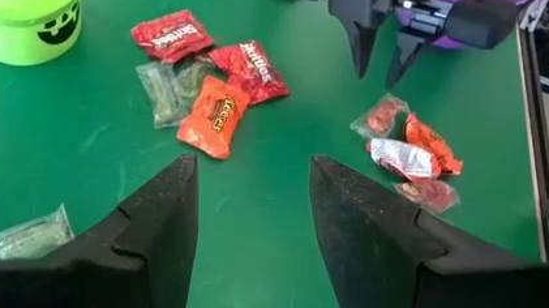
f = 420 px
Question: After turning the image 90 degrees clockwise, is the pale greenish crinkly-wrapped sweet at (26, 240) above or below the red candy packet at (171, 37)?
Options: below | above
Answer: above

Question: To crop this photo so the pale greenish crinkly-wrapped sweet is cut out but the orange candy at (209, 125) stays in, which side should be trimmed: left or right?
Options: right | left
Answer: left

